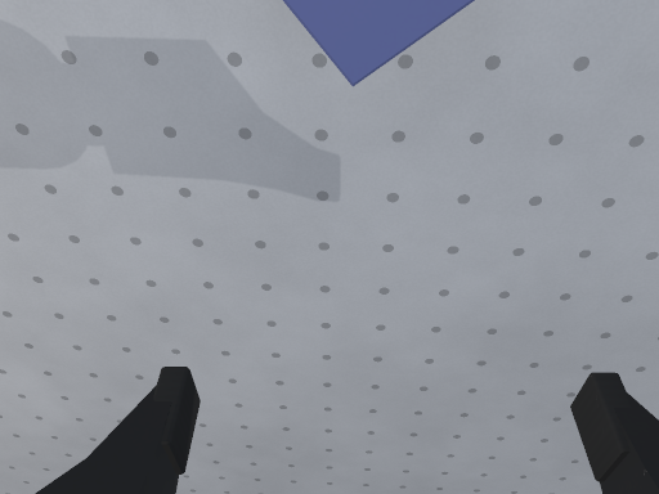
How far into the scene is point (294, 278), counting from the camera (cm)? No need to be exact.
19 cm.
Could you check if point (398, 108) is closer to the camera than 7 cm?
No.
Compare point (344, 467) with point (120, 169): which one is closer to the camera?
Point (120, 169).
